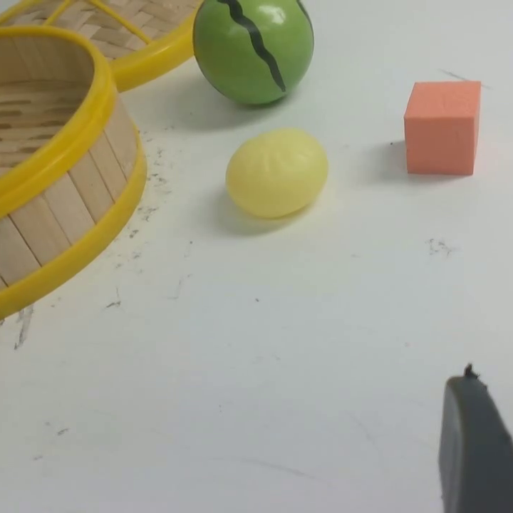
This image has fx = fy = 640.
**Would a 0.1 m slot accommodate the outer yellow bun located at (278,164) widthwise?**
yes

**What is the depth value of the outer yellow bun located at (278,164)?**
0.310 m

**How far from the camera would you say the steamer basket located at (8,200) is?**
0.296 m

